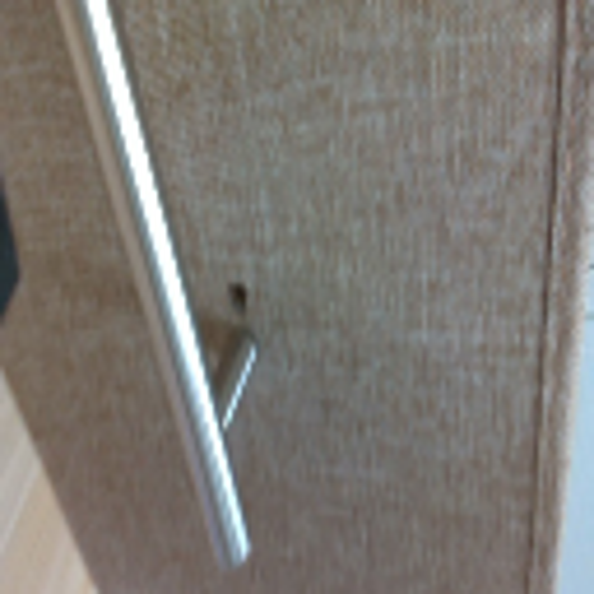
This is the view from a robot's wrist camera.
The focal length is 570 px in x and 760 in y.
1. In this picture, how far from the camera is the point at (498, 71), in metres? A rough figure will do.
0.13
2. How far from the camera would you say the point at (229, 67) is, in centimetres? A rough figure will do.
14
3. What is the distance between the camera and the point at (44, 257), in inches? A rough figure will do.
7
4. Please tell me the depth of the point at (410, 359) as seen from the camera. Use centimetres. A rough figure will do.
17
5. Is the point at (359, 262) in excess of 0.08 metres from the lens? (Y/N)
Y
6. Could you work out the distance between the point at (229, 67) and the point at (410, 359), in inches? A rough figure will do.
3
